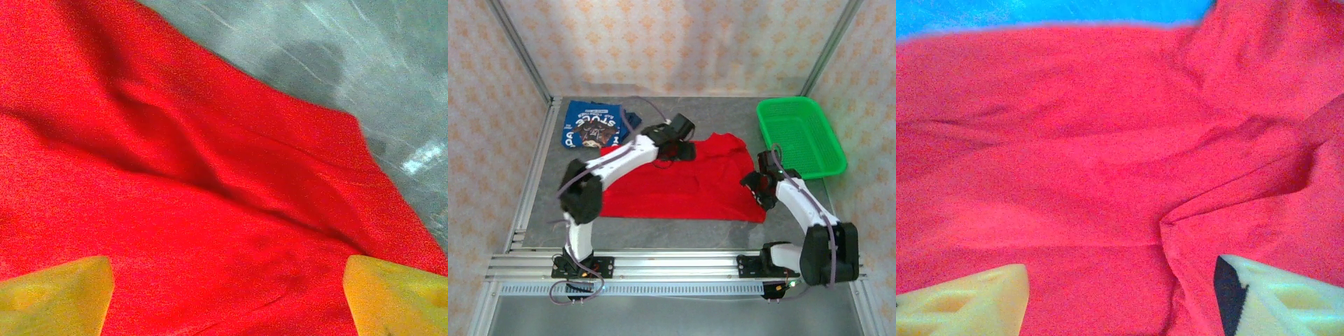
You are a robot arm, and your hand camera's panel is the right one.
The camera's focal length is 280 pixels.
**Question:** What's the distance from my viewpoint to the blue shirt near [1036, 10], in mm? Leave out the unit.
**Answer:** 197

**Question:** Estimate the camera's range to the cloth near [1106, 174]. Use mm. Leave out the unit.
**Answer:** 208

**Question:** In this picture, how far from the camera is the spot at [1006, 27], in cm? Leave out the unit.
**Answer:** 19.3

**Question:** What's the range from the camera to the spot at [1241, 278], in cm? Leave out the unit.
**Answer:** 7.4

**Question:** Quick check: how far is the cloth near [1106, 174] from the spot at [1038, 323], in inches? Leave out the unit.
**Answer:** 4.7

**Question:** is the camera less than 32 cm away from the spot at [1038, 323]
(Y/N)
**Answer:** Y

